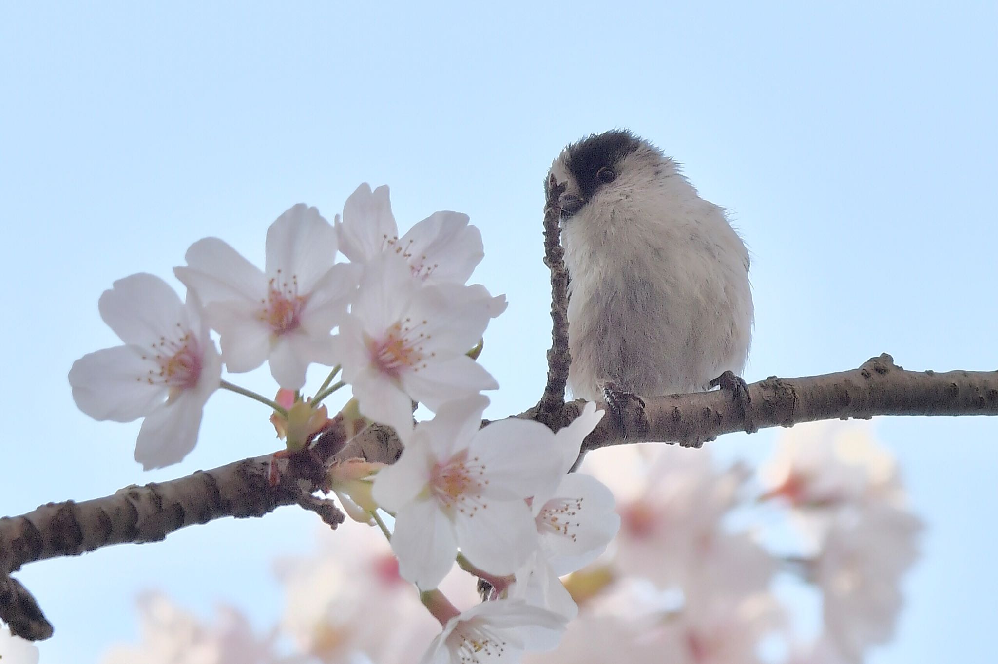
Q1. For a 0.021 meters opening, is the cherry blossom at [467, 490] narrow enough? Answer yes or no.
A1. no

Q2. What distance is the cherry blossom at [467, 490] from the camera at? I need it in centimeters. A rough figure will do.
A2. It's about 29 centimeters away.

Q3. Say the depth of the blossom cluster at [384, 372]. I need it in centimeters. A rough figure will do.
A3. Depth: 29 centimeters.

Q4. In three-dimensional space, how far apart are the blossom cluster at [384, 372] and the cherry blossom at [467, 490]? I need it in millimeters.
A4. ~31 millimeters

